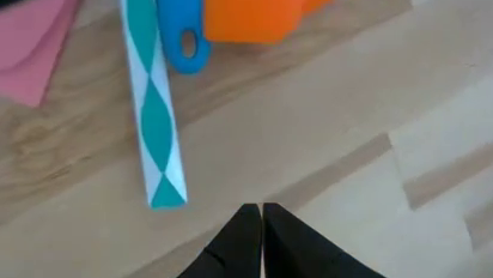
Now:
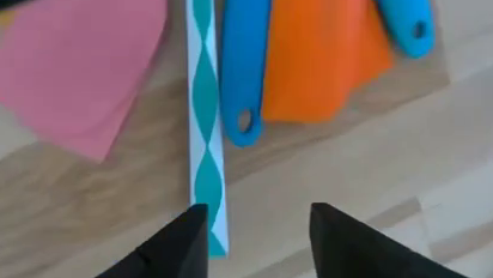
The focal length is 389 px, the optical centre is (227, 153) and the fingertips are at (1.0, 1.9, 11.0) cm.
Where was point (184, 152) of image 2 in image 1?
[127, 91]
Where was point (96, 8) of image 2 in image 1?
out of view
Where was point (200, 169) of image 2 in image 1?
[145, 105]
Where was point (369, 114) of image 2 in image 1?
[328, 43]
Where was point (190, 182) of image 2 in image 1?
[137, 123]
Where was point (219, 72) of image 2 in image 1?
out of view
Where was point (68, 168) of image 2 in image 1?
[1, 114]
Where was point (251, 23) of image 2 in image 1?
out of view
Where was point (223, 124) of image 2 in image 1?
[164, 51]
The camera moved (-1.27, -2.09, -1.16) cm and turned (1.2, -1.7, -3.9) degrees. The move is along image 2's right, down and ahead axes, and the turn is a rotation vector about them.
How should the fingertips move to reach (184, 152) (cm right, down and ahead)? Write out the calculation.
Same point in image 1: (127, 91)
Lens distortion: small
Without the rotation = (127, 91) rotated by (-1.2, 1.7, 3.9) degrees = (144, 94)
Disparity in y = 94 − 152 = -58 px
Pixels from centre = 94 − 153 = -59 px
Depth = (focal length × move down − pixels from centre × move ahead) ÷ disparity = (389 × (-2.09) − (-59) × (-1.16)) ÷ (-58) = (-813.01 − 68.44) ÷ (-58) = -881.45 ÷ (-58) = 15.2 cm
Right of the camera = (x − centre x) × depth ÷ focal length = (184 − 227) × 15.2 ÷ 389 = -1.7 cm
Down from the camera = (y − centre y) × depth ÷ focal length = (152 − 153) × 15.2 ÷ 389 = 0.0 cm
Offset = (right, down, depth) − fingertips = (-1.7, 0.0, 15.2) − (1.0, 1.9, 11.0) = (-2.7, -1.9, 4.2) cm
Between the fingers? no
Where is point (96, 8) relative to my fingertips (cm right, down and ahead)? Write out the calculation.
Same point in image 1: out of view, so can't triangulate
Depth by eye ≈ 12.2 cm
Right of the camera = (x − centre x) × depth ÷ focal length = (96 − 227) × 12.2 ÷ 389 = -4.1 cm
Down from the camera = (y − centre y) × depth ÷ focal length = (8 − 153) × 12.2 ÷ 389 = -4.5 cm
Offset = (right, down, depth) − fingertips = (-4.1, -4.5, 12.2) − (1.0, 1.9, 11.0) = (-5.1, -6.4, 1.2) cm
Between the fingers? no
